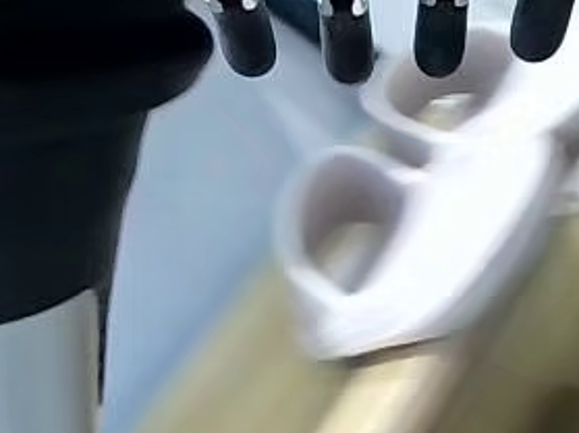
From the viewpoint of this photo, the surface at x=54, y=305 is 2.7 inches away.
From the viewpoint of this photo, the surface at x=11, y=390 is 2.8 inches away.
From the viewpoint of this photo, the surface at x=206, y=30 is 2.5 inches away.
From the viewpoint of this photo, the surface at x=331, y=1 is 6.3 inches away.
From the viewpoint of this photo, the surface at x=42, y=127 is 2.2 inches away.
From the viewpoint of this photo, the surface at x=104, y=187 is 2.6 inches away.
